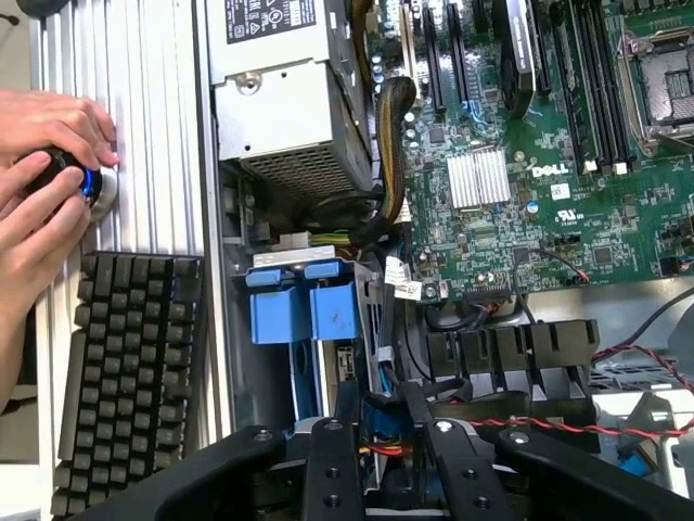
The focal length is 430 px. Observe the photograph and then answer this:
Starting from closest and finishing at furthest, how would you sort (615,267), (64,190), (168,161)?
(615,267), (64,190), (168,161)

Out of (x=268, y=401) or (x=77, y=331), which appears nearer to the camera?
(x=268, y=401)

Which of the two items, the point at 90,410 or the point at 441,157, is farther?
the point at 90,410

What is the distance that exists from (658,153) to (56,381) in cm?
58.2

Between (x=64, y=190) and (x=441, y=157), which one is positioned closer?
(x=441, y=157)

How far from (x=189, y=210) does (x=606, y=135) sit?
0.368 metres

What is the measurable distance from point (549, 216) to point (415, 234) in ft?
0.342

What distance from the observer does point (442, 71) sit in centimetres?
35.7

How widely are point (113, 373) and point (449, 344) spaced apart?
30.5 centimetres

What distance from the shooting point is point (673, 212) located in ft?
1.033

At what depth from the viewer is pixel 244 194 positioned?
25.1cm

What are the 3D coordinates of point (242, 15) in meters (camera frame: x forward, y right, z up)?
(0.232, -0.057, 0.137)

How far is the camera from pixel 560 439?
239 mm

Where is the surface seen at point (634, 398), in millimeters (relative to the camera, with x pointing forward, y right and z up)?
(239, 163, -76)

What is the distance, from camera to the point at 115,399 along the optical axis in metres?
0.383

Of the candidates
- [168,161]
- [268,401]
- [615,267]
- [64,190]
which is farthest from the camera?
[168,161]

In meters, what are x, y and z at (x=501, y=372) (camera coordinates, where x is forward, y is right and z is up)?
(0.257, 0.094, -0.065)

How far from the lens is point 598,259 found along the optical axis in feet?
1.057

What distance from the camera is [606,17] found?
0.336m

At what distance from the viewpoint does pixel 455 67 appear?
35.6 cm

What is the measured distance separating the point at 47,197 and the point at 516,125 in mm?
403

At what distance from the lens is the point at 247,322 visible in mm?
245

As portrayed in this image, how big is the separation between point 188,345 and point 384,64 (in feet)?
0.980
